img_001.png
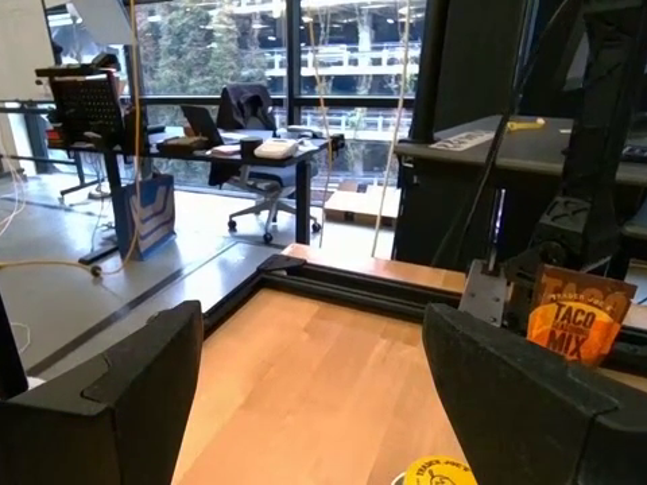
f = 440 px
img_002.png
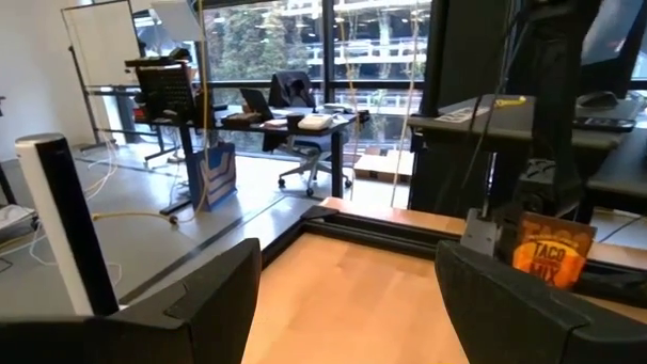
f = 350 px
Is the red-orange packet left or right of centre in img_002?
right
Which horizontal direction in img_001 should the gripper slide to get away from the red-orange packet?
left
